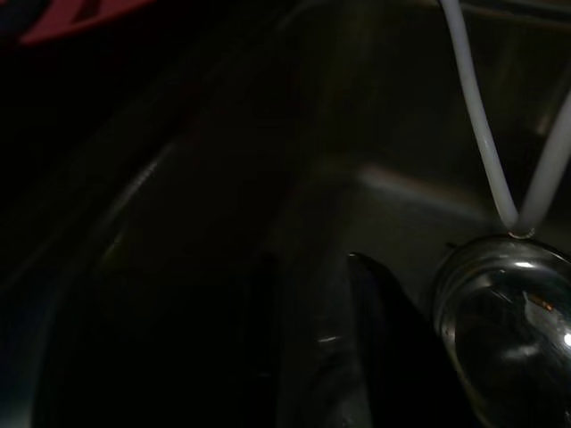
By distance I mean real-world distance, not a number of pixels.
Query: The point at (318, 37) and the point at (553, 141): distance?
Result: 16.3 cm.
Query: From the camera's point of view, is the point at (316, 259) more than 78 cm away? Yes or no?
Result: No.
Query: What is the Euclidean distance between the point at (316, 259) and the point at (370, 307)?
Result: 24.0 cm.
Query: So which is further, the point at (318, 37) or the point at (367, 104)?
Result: The point at (367, 104).
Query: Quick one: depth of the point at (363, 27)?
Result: 26.0 cm.
